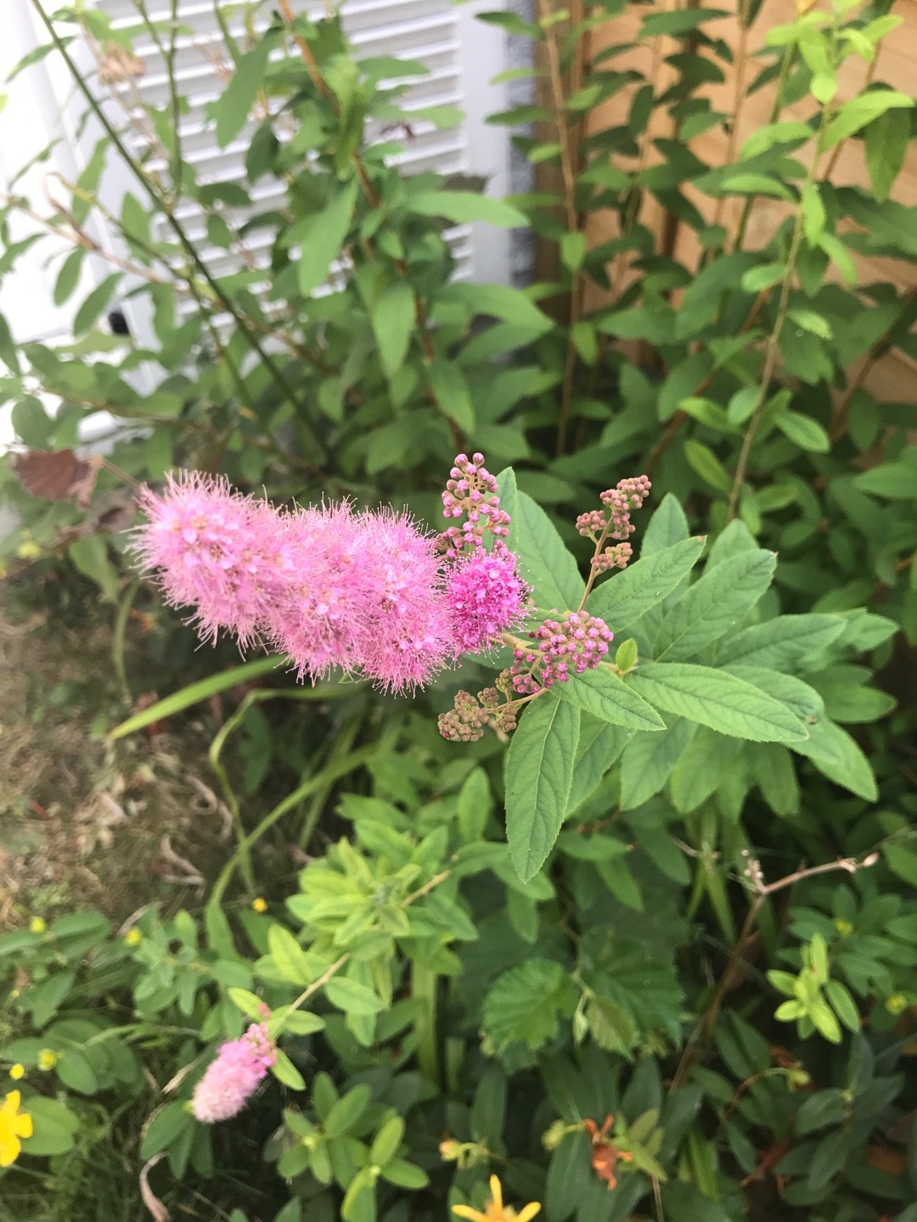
Q1. The fuzzy pink flower cluster at (333,580): how wide? Give it in inches. Number only.
A1. 1.5

Q2. The serrated green leaf at (538,780): how wide? Give it in inches. Number only.
A2. 0.6

Q3. How far away does the pink flower spike at (402,604) sit from the point where this was shot? Give it in inches. Number only.
A3. 9.6

Q4. What's your best estimate of how long the fuzzy pink flower cluster at (333,580) is? Give it in inches. Number only.
A4. 3.3

